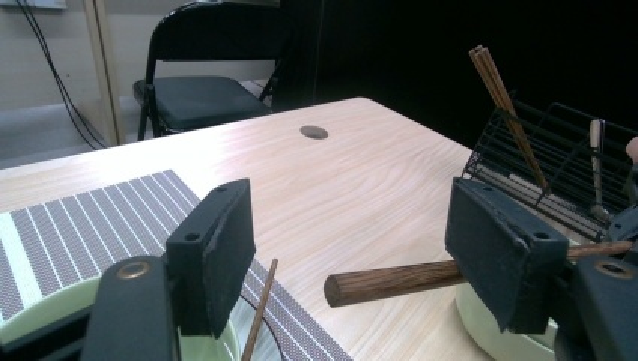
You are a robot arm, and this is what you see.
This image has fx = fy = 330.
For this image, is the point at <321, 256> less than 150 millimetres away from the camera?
no
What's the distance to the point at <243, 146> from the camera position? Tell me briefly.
481 millimetres, roughly.
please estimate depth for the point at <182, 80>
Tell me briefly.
Around 1204 millimetres.
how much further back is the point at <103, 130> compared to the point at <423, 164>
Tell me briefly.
884 millimetres more distance.
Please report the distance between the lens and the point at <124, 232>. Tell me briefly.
The point at <124, 232> sits about 311 millimetres away.
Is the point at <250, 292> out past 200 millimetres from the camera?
yes
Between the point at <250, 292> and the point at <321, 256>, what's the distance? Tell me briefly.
Straight line: 83 millimetres.
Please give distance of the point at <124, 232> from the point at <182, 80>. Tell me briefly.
Around 1038 millimetres, point to point.
